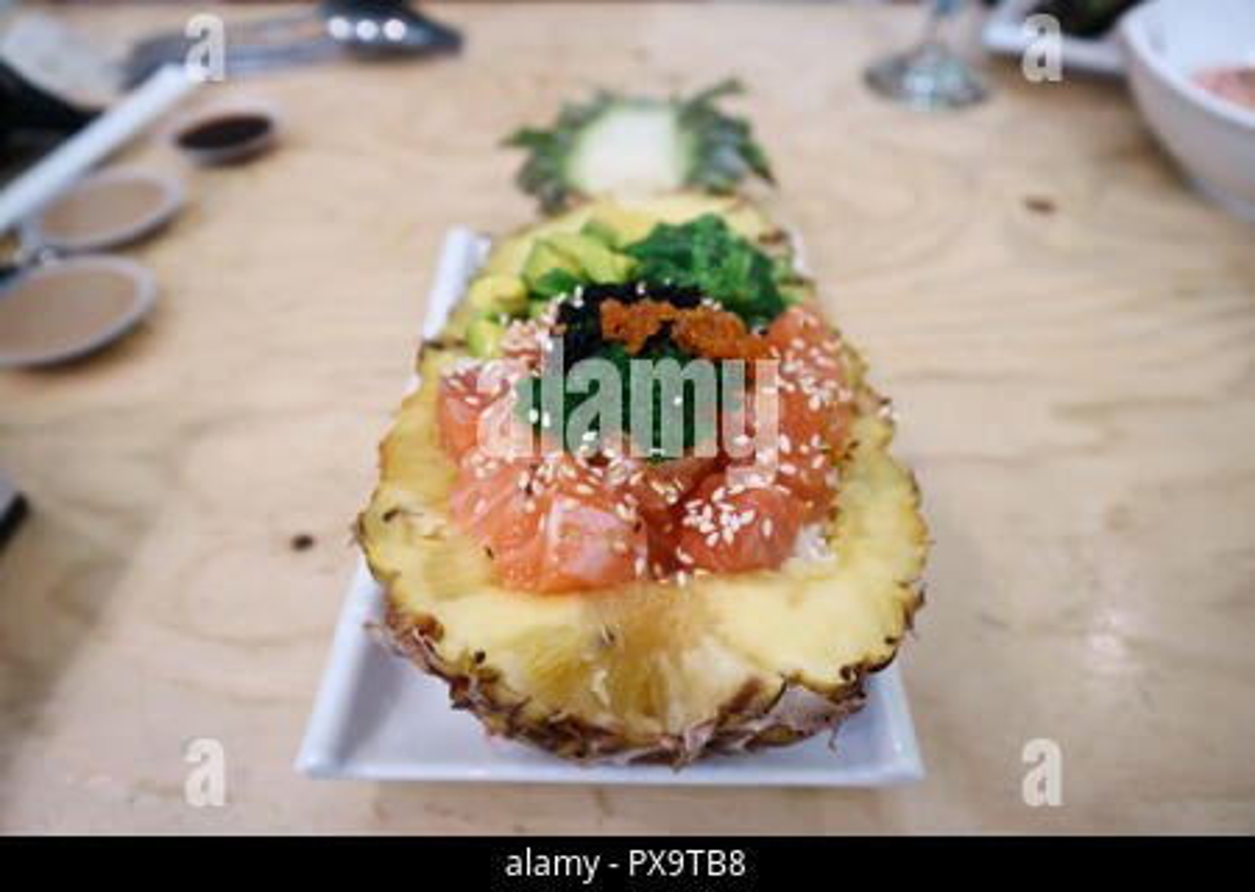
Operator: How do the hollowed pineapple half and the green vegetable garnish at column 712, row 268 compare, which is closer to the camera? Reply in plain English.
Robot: That would be the hollowed pineapple half.
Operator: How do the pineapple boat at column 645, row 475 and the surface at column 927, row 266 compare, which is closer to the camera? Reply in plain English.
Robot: That would be the pineapple boat at column 645, row 475.
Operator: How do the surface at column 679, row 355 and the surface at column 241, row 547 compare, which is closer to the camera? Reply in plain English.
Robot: That would be the surface at column 679, row 355.
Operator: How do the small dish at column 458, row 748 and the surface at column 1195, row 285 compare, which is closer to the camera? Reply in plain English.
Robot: That would be the small dish at column 458, row 748.
